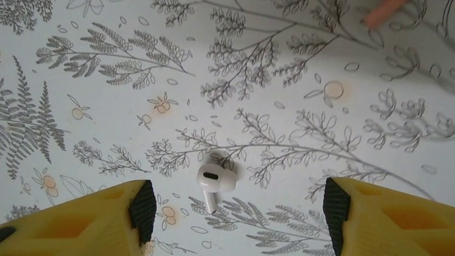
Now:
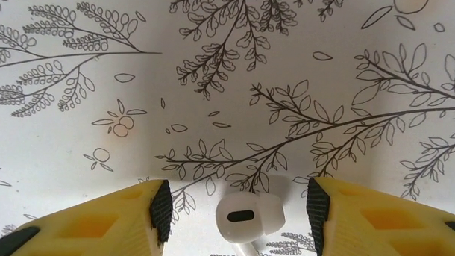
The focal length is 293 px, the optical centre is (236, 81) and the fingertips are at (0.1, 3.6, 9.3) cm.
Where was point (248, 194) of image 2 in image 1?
[219, 167]
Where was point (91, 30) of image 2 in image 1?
[163, 52]
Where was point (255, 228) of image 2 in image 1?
[216, 185]
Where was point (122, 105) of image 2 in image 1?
[166, 96]
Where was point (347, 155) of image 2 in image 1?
[280, 164]
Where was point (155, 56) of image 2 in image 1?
[191, 76]
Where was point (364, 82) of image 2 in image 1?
[298, 126]
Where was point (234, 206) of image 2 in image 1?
[209, 170]
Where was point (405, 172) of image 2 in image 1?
[310, 184]
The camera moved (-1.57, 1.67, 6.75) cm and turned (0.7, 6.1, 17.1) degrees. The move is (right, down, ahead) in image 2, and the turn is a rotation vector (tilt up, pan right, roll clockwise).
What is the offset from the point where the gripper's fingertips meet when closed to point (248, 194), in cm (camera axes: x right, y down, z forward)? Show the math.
Same point in image 1: (219, 167)
Lens distortion: small
Corrected for the turn = (219, 167) rotated by (-0.7, -6.1, -17.1) degrees = (215, 177)
Parallax in x = 215 - 248 = -33 px
Pixels from centre = 215 - 236 = -21 px
Depth = (focal length × move right - pixels from centre × move ahead) / parallax = (293 × (-1.57) - (-21) × 6.75) / (-33) = (-460.01 - (-141.75)) / (-33) = -318.26 / (-33) = 9.6 cm
Right of the camera = (x - centre x) × depth / focal length = (248 - 236) × 9.6 / 293 = 0.4 cm
Down from the camera = (y - centre y) × depth / focal length = (194 - 81) × 9.6 / 293 = 3.7 cm
From the fingertips = (right, down, depth) - fingertips = (0.4, 3.7, 9.6) - (0.1, 3.6, 9.3) = (0.3, 0.1, 0.3) cm
Between the fingers? yes
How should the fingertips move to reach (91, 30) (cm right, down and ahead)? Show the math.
Same point in image 1: (163, 52)
Lens distortion: small
Corrected for the turn = (163, 52) rotated by (-0.7, -6.1, -17.1) degrees = (124, 83)
Parallax in y = 83 - 30 = 53 px
Pixels from centre = 83 - 81 = 2 px
Depth = (focal length × move down - pixels from centre × move ahead) / parallax = (293 × 1.67 - 2 × 6.75) / 53 = (489.31 - 13.5) / 53 = 475.81 / 53 = 9.0 cm
Right of the camera = (x - centre x) × depth / focal length = (91 - 236) × 9.0 / 293 = -4.5 cm
Down from the camera = (y - centre y) × depth / focal length = (30 - 81) × 9.0 / 293 = -1.6 cm
From the fingertips = (right, down, depth) - fingertips = (-4.5, -1.6, 9.0) - (0.1, 3.6, 9.3) = (-4.6, -5.2, -0.3) cm
Between the fingers? no
